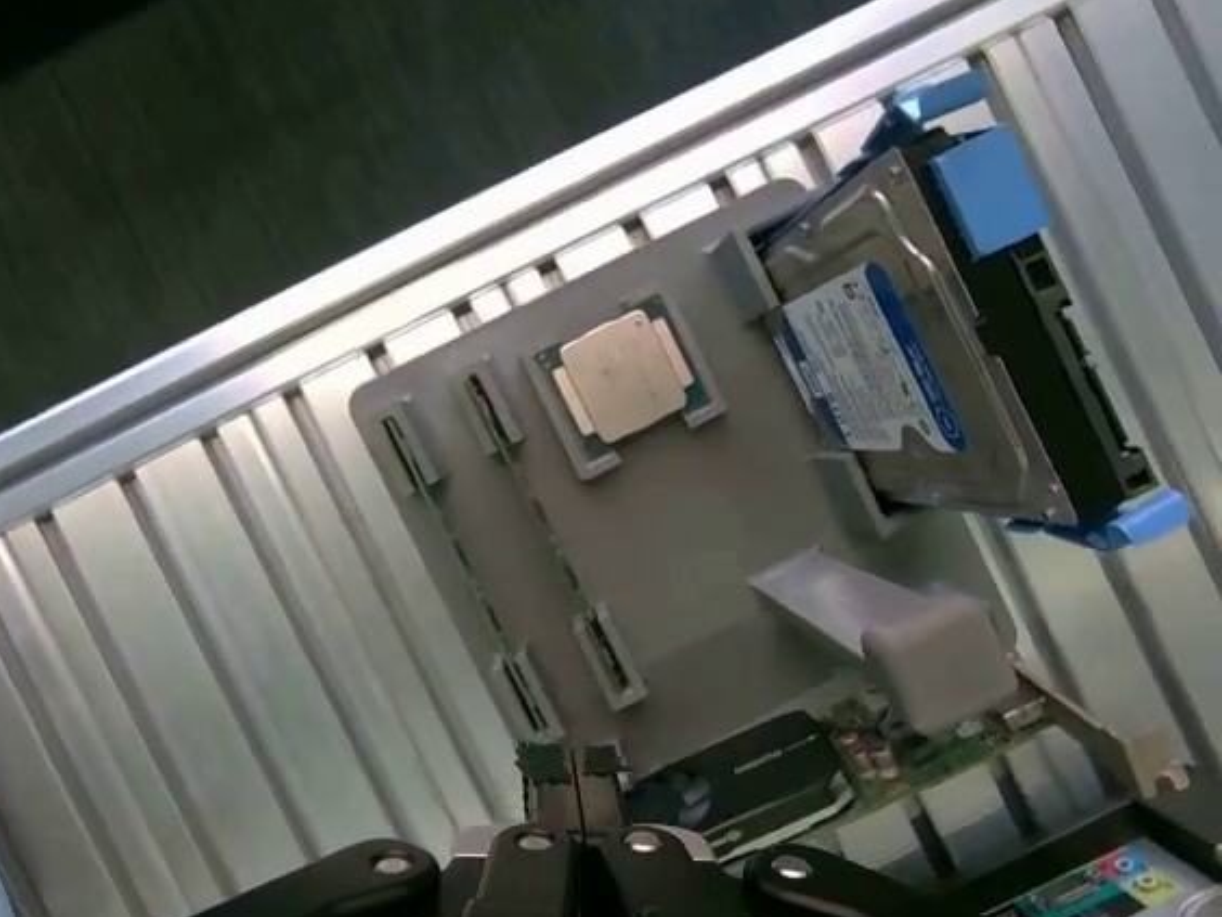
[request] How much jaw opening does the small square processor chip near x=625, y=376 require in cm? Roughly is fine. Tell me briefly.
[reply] Probably around 5cm.
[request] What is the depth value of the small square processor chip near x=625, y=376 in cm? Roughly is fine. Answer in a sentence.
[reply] It's 34cm away.
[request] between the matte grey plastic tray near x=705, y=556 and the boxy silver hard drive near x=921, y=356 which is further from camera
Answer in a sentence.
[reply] The farther one is the matte grey plastic tray.
